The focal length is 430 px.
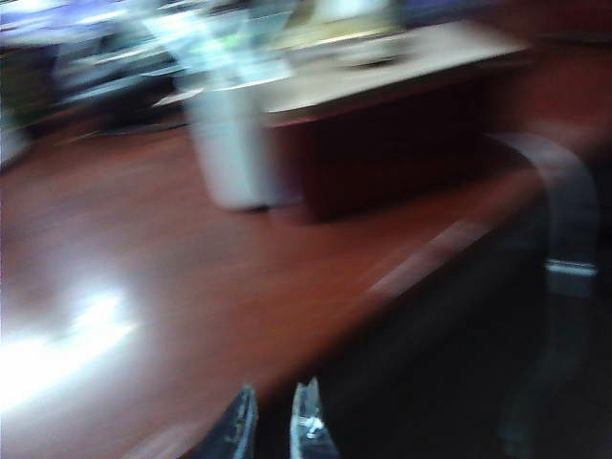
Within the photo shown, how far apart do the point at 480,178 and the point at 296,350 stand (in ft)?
0.63

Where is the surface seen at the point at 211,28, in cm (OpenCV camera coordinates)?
(-7.5, -15.0, 32.6)

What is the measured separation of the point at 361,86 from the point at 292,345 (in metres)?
0.16

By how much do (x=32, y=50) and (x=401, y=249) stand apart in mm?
607

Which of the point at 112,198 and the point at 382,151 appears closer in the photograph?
the point at 382,151

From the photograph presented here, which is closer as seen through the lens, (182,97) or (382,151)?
(382,151)

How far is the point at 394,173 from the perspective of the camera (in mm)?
310

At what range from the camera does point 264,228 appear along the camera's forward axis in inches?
12.91

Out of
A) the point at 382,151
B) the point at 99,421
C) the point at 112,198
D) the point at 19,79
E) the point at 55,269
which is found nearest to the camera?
the point at 99,421

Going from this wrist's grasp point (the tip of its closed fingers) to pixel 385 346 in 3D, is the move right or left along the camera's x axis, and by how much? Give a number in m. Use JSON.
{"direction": "right", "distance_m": 0.053}

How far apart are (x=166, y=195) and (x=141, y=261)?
88mm

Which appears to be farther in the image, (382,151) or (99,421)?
(382,151)

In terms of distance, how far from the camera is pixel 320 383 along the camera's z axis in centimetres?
23.7

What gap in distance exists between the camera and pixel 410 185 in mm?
320

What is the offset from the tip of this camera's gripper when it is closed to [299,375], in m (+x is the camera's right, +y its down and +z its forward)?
(0.003, 0.032, 0.118)

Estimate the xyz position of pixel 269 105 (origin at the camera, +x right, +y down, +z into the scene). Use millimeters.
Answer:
(-29, -82, 289)

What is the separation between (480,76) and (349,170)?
4.02 inches

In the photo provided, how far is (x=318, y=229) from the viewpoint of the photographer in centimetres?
31.4

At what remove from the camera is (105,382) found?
0.24m

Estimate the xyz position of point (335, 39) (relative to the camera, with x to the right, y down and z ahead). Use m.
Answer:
(0.020, -0.166, 0.382)

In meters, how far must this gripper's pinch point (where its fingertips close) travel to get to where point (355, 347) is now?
0.14

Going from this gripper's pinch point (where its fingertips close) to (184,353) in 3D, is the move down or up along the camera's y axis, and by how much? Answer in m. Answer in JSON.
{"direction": "down", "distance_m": 0.026}

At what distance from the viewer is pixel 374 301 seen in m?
0.25

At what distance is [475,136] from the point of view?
1.007 ft

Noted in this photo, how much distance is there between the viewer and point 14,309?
12.13 inches

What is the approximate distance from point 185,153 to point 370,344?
299 millimetres

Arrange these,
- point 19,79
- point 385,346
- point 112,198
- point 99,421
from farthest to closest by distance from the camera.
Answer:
point 19,79 > point 112,198 > point 385,346 > point 99,421
